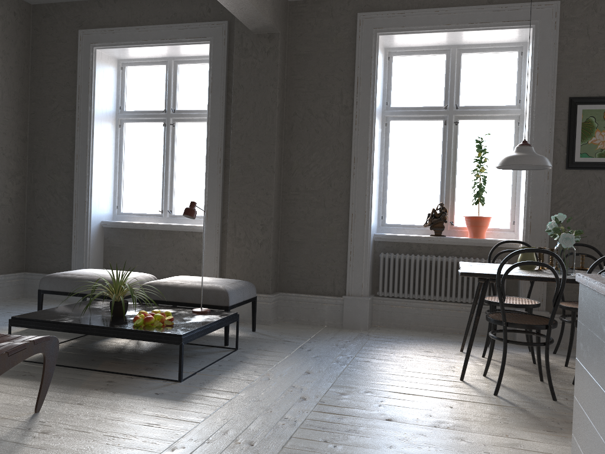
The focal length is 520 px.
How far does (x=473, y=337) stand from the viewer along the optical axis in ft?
11.5

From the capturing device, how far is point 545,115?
4.51 metres

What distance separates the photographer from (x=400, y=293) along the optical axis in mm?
4978

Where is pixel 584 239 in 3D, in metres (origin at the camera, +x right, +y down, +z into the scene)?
(2.21, 0.10, 4.47)

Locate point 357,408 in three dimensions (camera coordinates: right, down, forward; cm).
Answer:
(18, 100, 290)

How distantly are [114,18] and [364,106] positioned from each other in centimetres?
294

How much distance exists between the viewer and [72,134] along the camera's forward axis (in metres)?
5.76

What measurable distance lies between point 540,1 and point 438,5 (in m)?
0.87

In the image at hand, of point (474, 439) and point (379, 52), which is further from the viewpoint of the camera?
point (379, 52)

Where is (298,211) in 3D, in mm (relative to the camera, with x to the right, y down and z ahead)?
(-258, -147, 5112)

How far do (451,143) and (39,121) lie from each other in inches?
178

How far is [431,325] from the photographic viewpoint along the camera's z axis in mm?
5000

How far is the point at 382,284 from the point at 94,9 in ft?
14.0

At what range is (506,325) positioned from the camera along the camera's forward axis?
3.22 metres

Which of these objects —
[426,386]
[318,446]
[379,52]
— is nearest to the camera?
[318,446]

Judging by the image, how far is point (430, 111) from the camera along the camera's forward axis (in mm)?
5146

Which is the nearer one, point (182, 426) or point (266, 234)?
point (182, 426)

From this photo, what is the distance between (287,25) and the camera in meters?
5.12

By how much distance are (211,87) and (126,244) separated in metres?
2.01

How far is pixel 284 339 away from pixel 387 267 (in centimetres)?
123

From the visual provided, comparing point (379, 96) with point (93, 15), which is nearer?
point (379, 96)

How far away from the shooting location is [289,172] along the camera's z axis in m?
5.13

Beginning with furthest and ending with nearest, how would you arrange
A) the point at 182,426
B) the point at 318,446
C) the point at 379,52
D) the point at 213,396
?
the point at 379,52 > the point at 213,396 > the point at 182,426 > the point at 318,446
